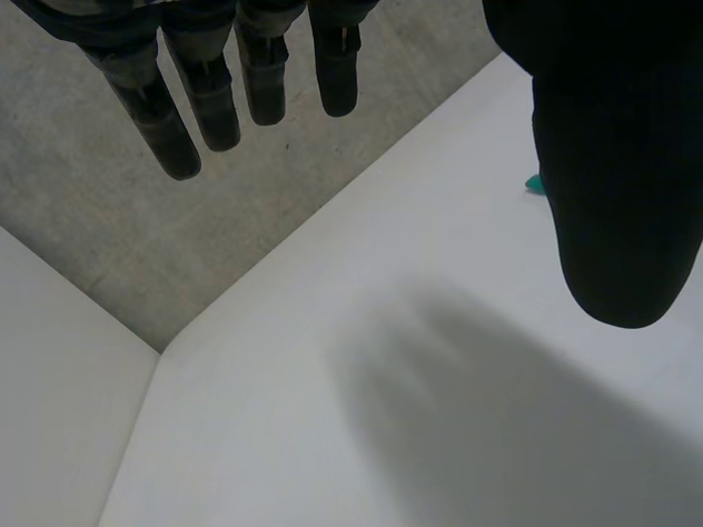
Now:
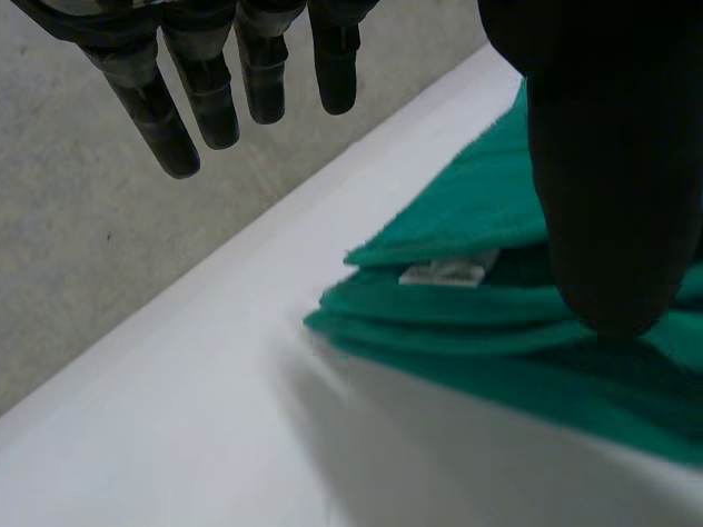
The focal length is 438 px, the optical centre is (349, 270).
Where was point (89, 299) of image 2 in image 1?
[273, 205]
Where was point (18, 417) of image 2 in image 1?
[230, 302]
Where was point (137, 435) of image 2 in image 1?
[371, 296]
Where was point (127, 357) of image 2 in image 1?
[323, 248]
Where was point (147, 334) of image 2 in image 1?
[335, 229]
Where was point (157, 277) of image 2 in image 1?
[328, 184]
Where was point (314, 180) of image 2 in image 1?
[476, 80]
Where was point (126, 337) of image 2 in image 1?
[311, 235]
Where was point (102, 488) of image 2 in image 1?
[356, 333]
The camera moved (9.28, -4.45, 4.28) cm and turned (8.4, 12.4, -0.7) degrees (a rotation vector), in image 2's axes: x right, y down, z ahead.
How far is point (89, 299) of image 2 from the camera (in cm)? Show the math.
Same point in image 1: (273, 205)
Lens distortion: small
With the camera's turn undone = (273, 205) rotated by (-8.4, -12.4, 0.7) degrees = (172, 266)
Parallax in x = 172 - 89 = 83 px
Pixels from centre = 172 - 349 = -177 px
Depth = (focal length · move right - pixels from centre · move ahead) / parallax = (438 · 9.28 - (-177) · 4.28) / 83 = (4064.64 - (-757.56)) / 83 = 4822.2 / 83 = 58.1 cm
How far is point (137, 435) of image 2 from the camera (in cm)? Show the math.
Same point in image 1: (371, 296)
Lens distortion: small
With the camera's turn undone = (371, 296) rotated by (-8.4, -12.4, 0.7) degrees = (274, 362)
Parallax in x = 274 - 137 = 137 px
Pixels from centre = 274 - 349 = -75 px
Depth = (focal length · move right - pixels from centre · move ahead) / parallax = (438 · 9.28 - (-75) · 4.28) / 137 = (4064.64 - (-321)) / 137 = 4385.64 / 137 = 32.0 cm
